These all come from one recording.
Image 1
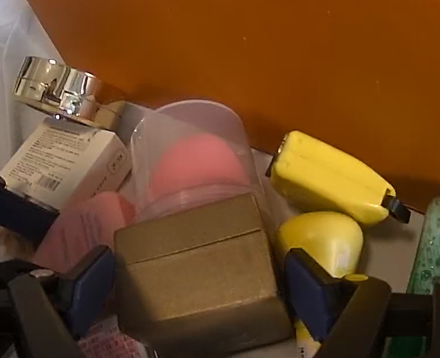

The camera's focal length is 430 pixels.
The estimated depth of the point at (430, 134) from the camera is 14.5cm.
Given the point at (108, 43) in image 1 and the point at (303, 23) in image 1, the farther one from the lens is the point at (108, 43) in image 1.
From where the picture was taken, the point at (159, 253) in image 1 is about 13.6cm away.
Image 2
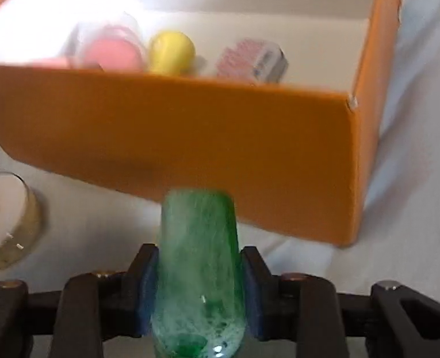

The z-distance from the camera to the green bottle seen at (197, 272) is 12.0cm.
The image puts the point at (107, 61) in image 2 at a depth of 32.1cm.
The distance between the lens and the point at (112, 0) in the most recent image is 42.7cm.
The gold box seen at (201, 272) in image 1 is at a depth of 13.0cm.
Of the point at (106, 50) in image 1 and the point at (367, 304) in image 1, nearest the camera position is the point at (367, 304) in image 1.
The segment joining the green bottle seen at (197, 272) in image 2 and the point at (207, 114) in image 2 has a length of 8.1cm.
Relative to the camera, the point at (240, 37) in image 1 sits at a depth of 16.5cm.
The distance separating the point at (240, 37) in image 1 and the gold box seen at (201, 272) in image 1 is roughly 9.3cm.
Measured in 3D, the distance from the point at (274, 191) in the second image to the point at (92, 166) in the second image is 13.1cm.
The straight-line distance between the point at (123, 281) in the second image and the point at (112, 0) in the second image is 40.1cm.
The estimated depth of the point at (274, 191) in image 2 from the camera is 21.3cm.
